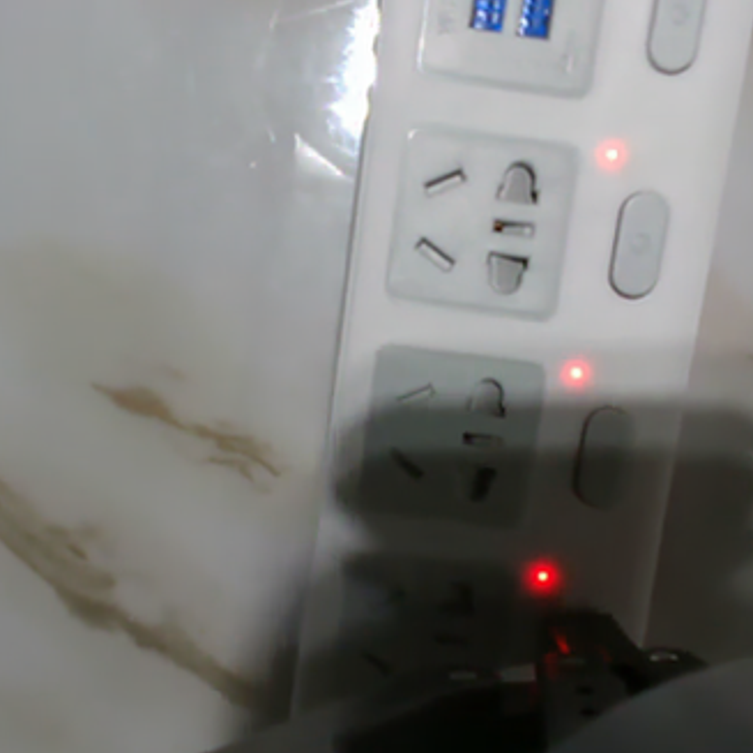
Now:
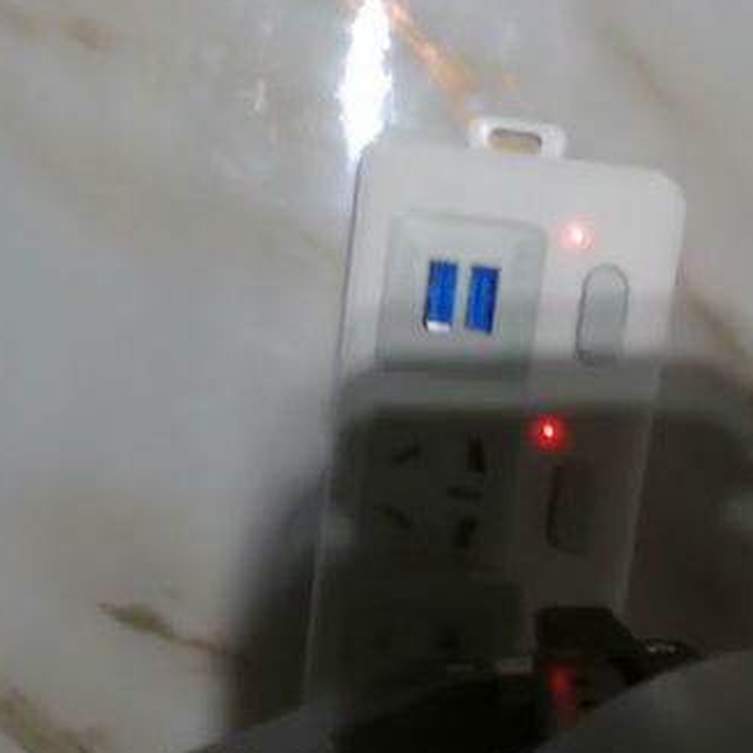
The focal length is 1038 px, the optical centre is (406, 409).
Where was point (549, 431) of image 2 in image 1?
[604, 146]
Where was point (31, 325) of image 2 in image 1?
[15, 58]
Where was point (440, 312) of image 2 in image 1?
[480, 3]
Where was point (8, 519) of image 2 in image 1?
out of view
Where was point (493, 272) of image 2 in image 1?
out of view
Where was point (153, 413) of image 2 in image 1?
[152, 161]
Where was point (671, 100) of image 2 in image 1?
out of view
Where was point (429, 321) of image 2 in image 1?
[467, 14]
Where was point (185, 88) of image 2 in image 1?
out of view
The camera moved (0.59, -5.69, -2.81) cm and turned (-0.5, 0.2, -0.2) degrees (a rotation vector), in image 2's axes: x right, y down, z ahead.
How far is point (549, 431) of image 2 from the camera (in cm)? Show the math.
Same point in image 1: (604, 146)
Lens distortion: small
Corrected for the turn = (604, 146) rotated by (0.5, -0.2, 0.2) degrees = (602, 137)
Parallax in y = 137 - 431 = -294 px
Pixels from centre = 137 - 409 = -272 px
Depth = (focal length × move down - pixels from centre × move ahead) / parallax = (1038 × (-5.69) - (-272) × (-2.81)) / (-294) = (-5906.22 - 764.32) / (-294) = -6670.54 / (-294) = 22.7 cm
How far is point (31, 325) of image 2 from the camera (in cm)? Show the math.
Same point in image 1: (15, 58)
Lens distortion: small
Corrected for the turn = (15, 58) rotated by (0.5, -0.2, 0.2) degrees = (11, 46)
Parallax in y = 46 - 325 = -279 px
Pixels from centre = 46 - 409 = -363 px
Depth = (focal length × move down - pixels from centre × move ahead) / parallax = (1038 × (-5.69) - (-363) × (-2.81)) / (-279) = (-5906.22 - 1020.03) / (-279) = -6926.25 / (-279) = 24.8 cm
